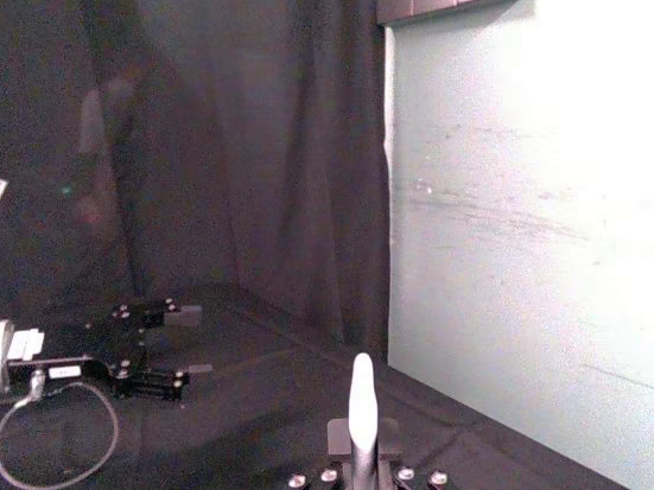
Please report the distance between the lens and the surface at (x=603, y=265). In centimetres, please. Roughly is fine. It's about 65 cm away.
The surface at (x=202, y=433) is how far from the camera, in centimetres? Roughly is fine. I'd say 46 cm.
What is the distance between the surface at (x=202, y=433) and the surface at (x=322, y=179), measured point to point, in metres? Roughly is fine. ~0.56 m
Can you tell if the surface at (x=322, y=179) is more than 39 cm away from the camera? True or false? true
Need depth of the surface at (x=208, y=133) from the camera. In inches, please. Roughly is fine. Around 33 in.
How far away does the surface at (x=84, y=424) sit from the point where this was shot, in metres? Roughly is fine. That's 0.47 m.
